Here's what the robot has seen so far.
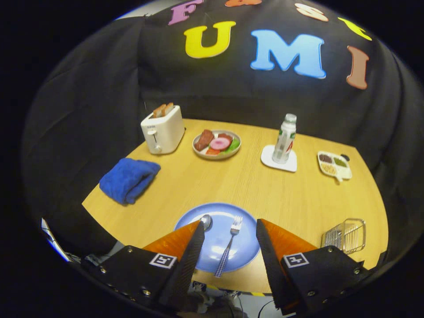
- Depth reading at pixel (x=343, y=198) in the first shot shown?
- About 12.4 in from the camera.
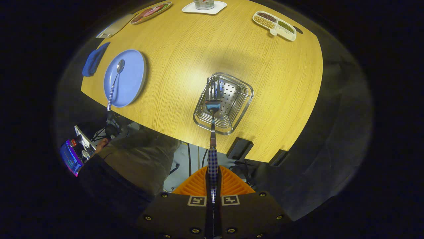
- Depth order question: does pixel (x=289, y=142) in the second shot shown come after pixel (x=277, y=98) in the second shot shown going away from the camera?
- yes
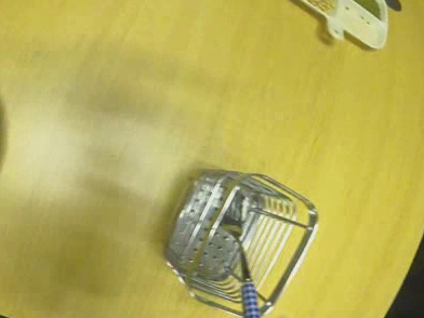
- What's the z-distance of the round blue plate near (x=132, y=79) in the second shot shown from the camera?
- Around 8.8 in.
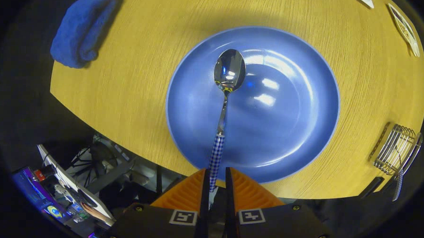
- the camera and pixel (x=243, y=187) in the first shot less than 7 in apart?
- no
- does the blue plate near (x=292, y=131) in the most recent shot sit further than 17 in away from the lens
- no
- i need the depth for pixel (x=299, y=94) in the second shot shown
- I'd estimate 9.8 in.
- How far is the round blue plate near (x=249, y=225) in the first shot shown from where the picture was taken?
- Approximately 11.6 in.
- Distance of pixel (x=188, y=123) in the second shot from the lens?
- Around 11.2 in.
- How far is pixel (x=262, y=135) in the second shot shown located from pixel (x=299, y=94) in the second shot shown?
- Just about 7.7 in.
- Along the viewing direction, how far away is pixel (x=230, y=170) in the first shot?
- Close to 19.2 in.
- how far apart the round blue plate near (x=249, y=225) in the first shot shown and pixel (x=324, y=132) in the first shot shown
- They're about 26.6 in apart.
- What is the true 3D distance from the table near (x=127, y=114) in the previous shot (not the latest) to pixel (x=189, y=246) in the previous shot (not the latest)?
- Around 5.6 in, point to point.
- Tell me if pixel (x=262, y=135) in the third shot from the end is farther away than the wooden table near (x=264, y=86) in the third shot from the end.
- yes
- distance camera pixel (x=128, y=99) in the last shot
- The camera is 8.2 in from pixel (x=128, y=99) in the last shot.
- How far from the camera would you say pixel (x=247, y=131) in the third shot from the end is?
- It's 11.6 in away.
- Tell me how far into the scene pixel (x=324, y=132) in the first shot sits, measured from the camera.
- Somewhere near 23.0 in.
